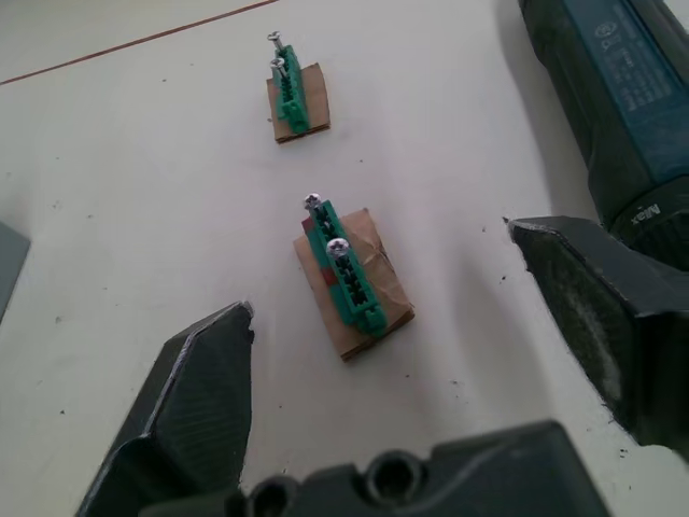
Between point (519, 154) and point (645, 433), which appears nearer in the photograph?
point (645, 433)

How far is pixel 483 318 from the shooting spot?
0.12 metres

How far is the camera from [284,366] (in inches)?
4.60

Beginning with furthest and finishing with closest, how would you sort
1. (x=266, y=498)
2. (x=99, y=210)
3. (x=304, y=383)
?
(x=99, y=210), (x=304, y=383), (x=266, y=498)

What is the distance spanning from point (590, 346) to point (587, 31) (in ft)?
0.40

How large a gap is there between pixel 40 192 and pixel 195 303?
10.9cm

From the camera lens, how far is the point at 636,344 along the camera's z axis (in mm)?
60

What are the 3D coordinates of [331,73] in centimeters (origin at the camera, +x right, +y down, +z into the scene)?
(-0.6, -7.7, 17.8)

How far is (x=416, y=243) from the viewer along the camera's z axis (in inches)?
5.28

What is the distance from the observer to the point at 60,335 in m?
0.14

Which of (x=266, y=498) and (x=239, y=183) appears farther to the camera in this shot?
(x=239, y=183)

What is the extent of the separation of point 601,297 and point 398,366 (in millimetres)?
61

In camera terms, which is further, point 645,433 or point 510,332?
point 510,332

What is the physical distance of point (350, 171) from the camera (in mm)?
151

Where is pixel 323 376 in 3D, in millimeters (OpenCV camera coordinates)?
(-6, 33, 115)

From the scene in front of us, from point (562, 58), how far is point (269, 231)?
0.392ft

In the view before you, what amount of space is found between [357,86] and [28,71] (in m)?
0.20

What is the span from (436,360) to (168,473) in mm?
74

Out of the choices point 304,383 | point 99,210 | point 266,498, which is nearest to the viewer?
point 266,498

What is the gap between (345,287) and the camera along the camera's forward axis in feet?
0.39

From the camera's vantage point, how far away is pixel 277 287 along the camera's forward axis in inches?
5.09

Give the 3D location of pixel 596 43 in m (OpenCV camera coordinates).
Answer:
(0.083, -0.070, 0.137)

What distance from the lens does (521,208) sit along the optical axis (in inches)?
5.47
